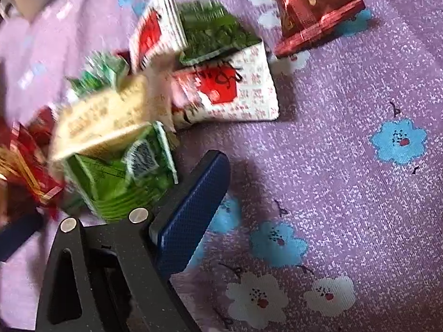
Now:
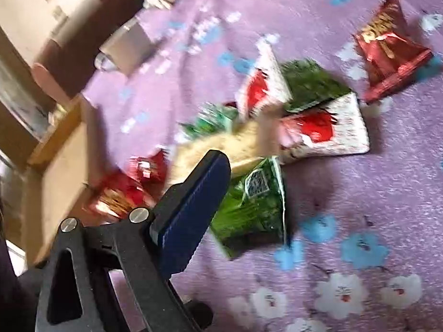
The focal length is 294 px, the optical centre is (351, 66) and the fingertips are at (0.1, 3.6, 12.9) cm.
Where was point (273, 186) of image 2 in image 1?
[162, 160]
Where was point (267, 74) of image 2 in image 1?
[160, 15]
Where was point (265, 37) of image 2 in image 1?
out of view
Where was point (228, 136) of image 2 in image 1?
[112, 94]
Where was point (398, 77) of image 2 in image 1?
[319, 28]
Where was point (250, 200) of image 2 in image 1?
[136, 182]
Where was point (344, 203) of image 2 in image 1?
[250, 183]
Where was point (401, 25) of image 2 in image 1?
out of view
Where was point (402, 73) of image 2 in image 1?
[324, 24]
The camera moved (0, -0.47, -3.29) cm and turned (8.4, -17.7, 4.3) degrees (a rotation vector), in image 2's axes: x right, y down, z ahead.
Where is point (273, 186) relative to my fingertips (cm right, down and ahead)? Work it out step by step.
In image 1: (162, 160)
Lens distortion: too large to triangulate
Estimated depth ≈ 13.8 cm
Right of the camera ≈ -4.0 cm
Down from the camera ≈ 6.1 cm
Offset = (right, down, depth) − fingertips = (-4.0, 6.1, 13.8) − (0.1, 3.6, 12.9) = (-4.1, 2.5, 0.9) cm
Between the fingers? no
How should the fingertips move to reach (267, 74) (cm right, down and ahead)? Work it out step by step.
In image 1: (160, 15)
Lens distortion: too large to triangulate
Estimated depth ≈ 17.3 cm
Right of the camera ≈ -5.1 cm
Down from the camera ≈ 0.5 cm
Offset = (right, down, depth) − fingertips = (-5.1, 0.5, 17.3) − (0.1, 3.6, 12.9) = (-5.2, -3.1, 4.4) cm
Between the fingers? no
